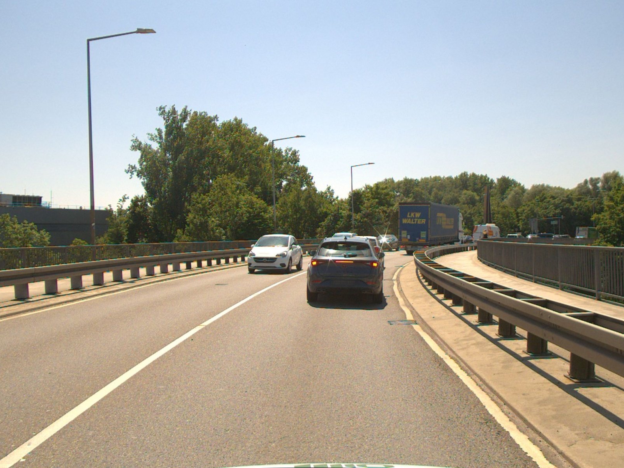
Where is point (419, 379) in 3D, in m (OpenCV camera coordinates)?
(1.14, 1.48, 6.74)

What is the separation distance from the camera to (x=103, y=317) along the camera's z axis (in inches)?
452

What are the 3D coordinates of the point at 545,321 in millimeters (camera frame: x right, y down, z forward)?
(2389, 852, 6441)

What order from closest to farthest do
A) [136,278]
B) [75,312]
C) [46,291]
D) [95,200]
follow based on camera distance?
[75,312] < [46,291] < [136,278] < [95,200]

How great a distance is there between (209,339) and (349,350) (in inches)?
83.9

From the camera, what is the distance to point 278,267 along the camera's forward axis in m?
24.8

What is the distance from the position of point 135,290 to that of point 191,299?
3.15 meters

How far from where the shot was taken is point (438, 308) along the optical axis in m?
12.2

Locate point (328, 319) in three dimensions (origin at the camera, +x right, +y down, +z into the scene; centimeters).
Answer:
(30, 147, 1127)

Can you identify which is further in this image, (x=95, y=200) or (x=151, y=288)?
(x=95, y=200)

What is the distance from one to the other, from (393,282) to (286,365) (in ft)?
42.9

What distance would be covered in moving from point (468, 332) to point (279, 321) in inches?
134

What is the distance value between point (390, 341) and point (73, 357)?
430cm

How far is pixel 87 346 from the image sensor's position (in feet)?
27.9

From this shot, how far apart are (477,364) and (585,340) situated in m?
1.94

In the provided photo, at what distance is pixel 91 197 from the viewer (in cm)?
2366

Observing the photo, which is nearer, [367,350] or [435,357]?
[435,357]

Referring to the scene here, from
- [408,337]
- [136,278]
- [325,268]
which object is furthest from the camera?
[136,278]

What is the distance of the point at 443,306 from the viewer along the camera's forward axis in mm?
12365

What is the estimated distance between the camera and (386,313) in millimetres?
12378

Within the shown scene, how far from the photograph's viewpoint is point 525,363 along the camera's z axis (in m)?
6.87

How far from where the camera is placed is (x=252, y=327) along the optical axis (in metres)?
10.3

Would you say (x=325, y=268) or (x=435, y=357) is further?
(x=325, y=268)
